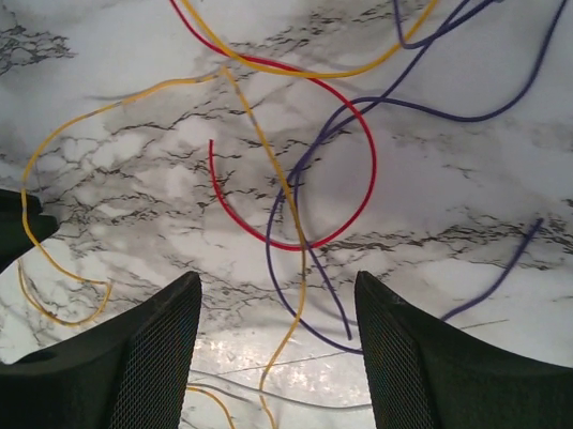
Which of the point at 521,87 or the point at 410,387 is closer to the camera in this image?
the point at 410,387

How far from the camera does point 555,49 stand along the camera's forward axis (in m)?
0.153

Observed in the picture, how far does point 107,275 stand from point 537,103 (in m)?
0.219

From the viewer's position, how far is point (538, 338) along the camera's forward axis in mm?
165

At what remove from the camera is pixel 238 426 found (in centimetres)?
21.5

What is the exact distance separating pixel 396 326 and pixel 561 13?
134mm

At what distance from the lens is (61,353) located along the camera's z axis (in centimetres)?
7.6

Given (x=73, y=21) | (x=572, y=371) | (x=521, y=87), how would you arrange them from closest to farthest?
1. (x=572, y=371)
2. (x=521, y=87)
3. (x=73, y=21)

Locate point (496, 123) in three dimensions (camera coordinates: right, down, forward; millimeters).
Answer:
(80, -35, 162)

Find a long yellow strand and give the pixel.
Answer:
[303,273]

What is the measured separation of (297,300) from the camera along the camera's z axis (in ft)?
0.644

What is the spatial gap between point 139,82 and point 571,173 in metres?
0.192

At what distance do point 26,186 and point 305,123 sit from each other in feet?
0.558

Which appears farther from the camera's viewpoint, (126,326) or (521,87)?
(521,87)

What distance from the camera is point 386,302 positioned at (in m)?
0.113

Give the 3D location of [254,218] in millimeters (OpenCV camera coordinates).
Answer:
(-15, 2, 198)

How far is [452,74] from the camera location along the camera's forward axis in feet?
0.539

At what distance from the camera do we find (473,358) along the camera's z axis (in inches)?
2.88
